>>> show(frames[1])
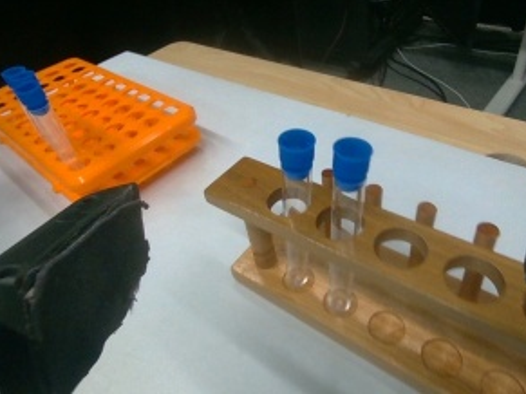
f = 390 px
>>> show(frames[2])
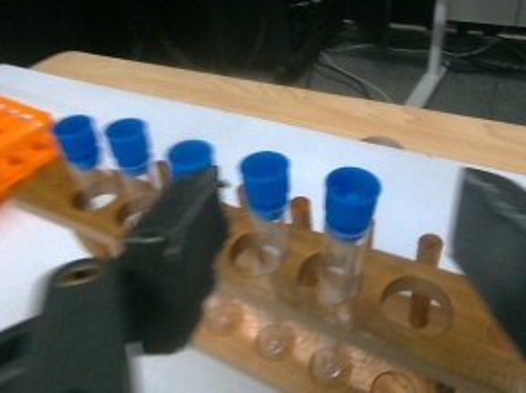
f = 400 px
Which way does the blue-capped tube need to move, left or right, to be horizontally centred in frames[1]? Left.
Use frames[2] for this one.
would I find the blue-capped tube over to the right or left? Left.
